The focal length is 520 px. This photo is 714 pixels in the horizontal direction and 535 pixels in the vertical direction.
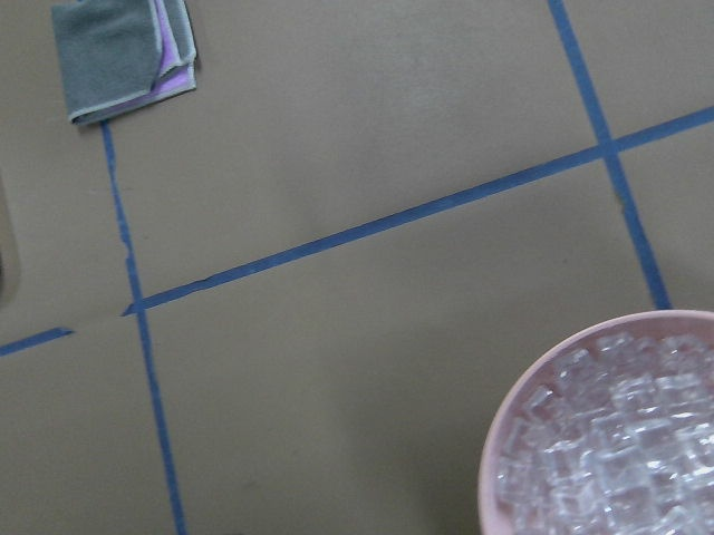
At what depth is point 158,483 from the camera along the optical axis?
0.442m

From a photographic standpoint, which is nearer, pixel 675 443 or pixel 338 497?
pixel 675 443

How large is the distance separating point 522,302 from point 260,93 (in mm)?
281

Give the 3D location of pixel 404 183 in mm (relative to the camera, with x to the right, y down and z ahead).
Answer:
(36, -66, 409)

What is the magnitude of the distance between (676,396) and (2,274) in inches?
22.69

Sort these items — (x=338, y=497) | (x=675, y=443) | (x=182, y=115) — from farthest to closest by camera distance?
(x=182, y=115)
(x=338, y=497)
(x=675, y=443)

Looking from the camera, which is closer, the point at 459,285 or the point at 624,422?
the point at 624,422

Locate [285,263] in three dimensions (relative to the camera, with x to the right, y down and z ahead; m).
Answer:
(-0.061, -0.002, 0.429)

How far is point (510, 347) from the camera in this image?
0.378 m

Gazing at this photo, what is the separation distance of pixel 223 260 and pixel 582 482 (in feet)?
1.032

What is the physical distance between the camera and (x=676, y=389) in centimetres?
30.1

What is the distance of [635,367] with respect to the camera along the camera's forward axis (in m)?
0.308

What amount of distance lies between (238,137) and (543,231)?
0.266m

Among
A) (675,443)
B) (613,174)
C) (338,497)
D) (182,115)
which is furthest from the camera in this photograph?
(182,115)

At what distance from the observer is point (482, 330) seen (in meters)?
0.384

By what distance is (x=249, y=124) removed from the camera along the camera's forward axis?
0.449 meters

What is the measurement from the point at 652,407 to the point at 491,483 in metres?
0.105

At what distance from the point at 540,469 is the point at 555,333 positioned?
0.098m

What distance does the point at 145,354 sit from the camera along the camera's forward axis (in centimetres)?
45.5

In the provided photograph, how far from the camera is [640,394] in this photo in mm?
305

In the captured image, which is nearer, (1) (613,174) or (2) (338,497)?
(1) (613,174)

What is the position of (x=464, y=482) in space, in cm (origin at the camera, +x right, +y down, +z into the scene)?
(7.8, 15.9, 37.8)

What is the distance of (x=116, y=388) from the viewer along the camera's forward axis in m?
0.460
